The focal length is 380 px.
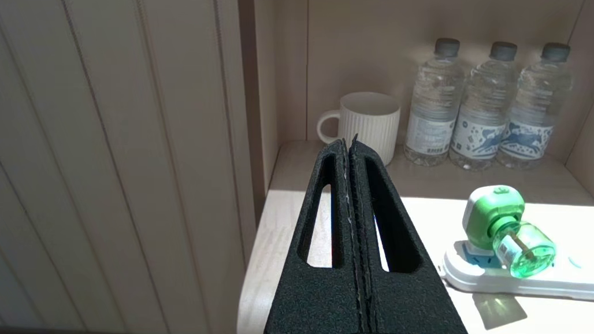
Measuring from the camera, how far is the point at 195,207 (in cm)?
83.5

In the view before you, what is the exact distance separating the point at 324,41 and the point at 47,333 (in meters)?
1.245

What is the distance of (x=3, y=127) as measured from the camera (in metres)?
0.789

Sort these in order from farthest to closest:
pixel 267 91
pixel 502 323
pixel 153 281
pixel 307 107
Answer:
1. pixel 153 281
2. pixel 307 107
3. pixel 267 91
4. pixel 502 323

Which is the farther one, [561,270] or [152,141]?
[152,141]

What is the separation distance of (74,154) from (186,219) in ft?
0.871

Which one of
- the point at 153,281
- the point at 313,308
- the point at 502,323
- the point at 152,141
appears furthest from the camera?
the point at 153,281

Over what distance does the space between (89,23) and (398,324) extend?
734 mm

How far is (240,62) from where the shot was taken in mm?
437

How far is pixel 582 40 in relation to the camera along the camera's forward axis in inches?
20.13

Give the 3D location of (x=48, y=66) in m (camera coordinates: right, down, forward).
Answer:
(-0.451, -0.183, 0.699)

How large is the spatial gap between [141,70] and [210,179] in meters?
0.245

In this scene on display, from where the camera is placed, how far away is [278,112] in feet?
1.999

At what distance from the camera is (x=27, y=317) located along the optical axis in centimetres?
116.2

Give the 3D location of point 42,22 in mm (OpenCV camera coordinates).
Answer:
(-434, -246, 656)

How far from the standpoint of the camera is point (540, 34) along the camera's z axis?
1.689ft

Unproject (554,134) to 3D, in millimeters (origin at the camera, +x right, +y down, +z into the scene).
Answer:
(421, -53, 592)

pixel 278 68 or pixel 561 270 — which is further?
pixel 278 68

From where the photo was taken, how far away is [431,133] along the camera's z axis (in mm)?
553

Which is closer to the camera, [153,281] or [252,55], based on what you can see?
[252,55]

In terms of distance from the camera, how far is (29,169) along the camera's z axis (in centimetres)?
83.8

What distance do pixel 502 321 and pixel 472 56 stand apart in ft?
1.217

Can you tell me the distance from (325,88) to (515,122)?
292 millimetres
